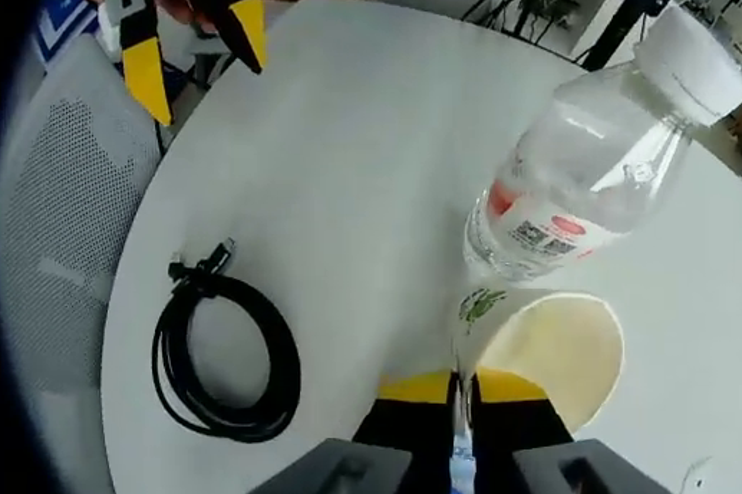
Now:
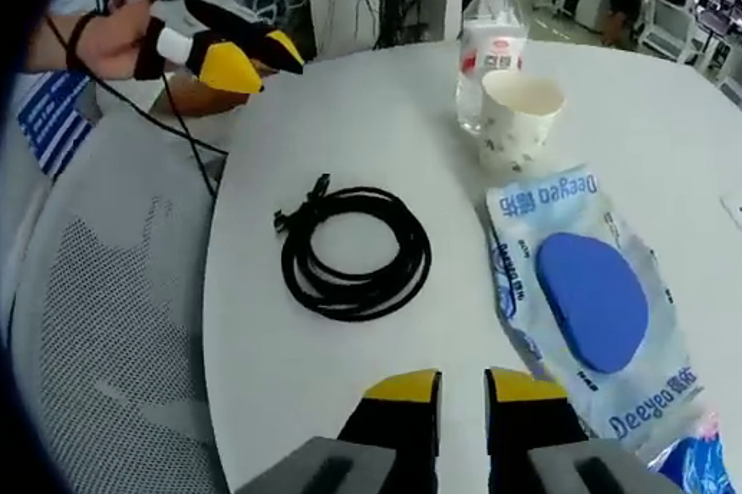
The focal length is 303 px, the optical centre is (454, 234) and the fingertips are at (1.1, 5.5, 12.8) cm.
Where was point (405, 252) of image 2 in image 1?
[262, 406]
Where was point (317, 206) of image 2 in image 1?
[204, 283]
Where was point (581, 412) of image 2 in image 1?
out of view
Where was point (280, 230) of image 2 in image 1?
[172, 280]
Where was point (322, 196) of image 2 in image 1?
[214, 272]
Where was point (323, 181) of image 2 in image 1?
[221, 253]
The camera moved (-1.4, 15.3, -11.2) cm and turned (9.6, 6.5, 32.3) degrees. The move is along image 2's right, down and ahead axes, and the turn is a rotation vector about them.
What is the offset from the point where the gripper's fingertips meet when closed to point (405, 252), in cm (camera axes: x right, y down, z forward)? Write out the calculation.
In image 1: (262, 406)
Lens distortion: too large to triangulate
Estimated depth: about 20.7 cm
Right of the camera = (x - centre x) * depth / focal length = (405 - 454) * 20.7 / 303 = -3.3 cm
Down from the camera = (y - centre y) * depth / focal length = (252 - 234) * 20.7 / 303 = 1.2 cm
Offset = (right, down, depth) - fingertips = (-3.3, 1.2, 20.7) - (1.1, 5.5, 12.8) = (-4.4, -4.3, 7.9) cm
Would closing now pinch that exact spot? no
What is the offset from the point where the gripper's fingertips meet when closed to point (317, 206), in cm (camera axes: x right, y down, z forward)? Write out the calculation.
In image 1: (204, 283)
Lens distortion: too large to triangulate
Estimated depth: about 21.7 cm
Right of the camera: about -10.6 cm
Down from the camera: about -2.2 cm
Offset = (right, down, depth) - fingertips = (-10.6, -2.2, 21.7) - (1.1, 5.5, 12.8) = (-11.7, -7.7, 8.9) cm
Would closing now pinch that exact spot? no
